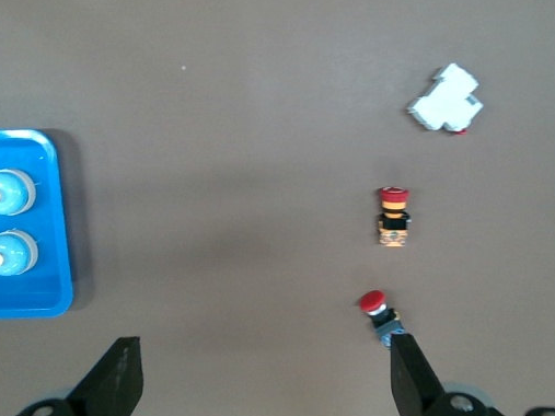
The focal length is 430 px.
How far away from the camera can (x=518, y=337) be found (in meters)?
0.607

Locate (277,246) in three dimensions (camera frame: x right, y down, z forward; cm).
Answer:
(0.0, 5.4, 60.2)

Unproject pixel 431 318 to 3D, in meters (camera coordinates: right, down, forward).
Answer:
(0.223, 0.159, 0.609)

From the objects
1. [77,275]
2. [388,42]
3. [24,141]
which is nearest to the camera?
[388,42]

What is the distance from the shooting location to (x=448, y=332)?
2.009 feet

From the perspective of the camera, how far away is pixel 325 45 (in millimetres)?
544

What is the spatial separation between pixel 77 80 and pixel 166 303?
0.336 meters

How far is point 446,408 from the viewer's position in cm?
10.3

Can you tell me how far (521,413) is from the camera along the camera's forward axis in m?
0.630

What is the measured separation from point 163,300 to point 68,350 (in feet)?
0.561

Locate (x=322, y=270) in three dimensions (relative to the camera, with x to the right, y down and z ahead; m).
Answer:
(0.064, 0.089, 0.605)

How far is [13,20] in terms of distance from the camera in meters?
0.562

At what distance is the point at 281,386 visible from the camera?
2.118ft

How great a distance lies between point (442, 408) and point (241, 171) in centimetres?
49.9

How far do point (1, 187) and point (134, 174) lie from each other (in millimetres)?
168

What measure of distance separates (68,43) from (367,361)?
61.2 centimetres

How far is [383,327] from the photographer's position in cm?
59.5

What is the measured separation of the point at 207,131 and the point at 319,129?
152mm

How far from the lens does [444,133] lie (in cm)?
55.6

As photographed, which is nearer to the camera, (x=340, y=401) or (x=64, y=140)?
(x=64, y=140)

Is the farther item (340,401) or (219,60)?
(340,401)

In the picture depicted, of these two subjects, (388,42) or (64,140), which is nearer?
(388,42)

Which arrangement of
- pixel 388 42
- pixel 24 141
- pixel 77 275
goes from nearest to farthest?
1. pixel 388 42
2. pixel 24 141
3. pixel 77 275
